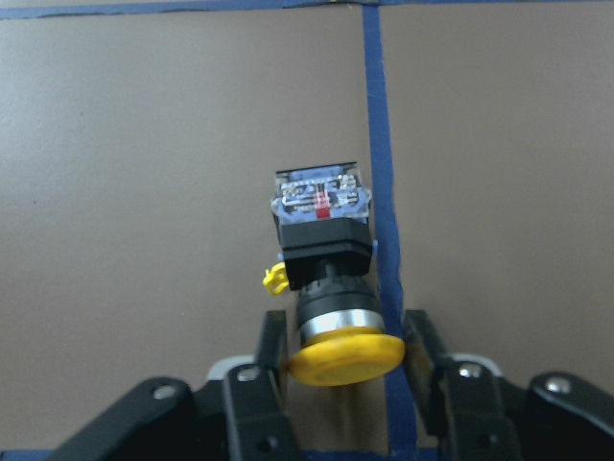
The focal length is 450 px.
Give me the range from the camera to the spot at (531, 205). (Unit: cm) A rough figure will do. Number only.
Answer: 19
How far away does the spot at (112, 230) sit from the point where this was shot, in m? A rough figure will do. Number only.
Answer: 0.20
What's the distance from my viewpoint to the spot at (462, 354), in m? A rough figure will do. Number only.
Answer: 0.17
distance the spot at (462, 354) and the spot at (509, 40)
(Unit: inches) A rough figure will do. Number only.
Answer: 7
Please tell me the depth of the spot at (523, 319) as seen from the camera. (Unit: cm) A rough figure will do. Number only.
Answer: 17
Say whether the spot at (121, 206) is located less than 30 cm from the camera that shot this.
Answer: Yes.
